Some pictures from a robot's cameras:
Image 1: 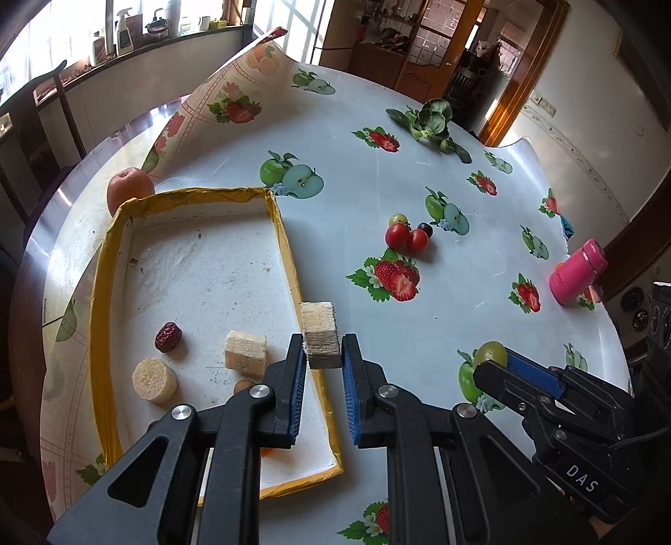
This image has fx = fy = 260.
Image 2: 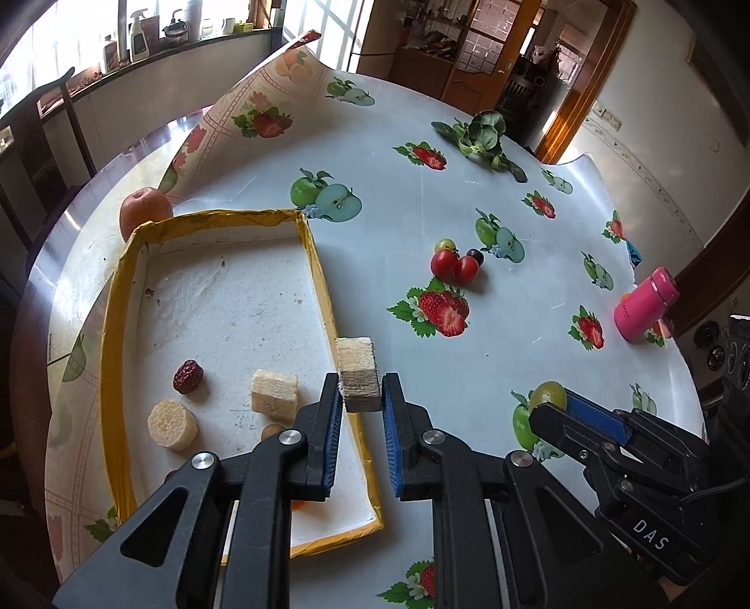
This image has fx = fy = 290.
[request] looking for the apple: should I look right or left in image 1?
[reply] left
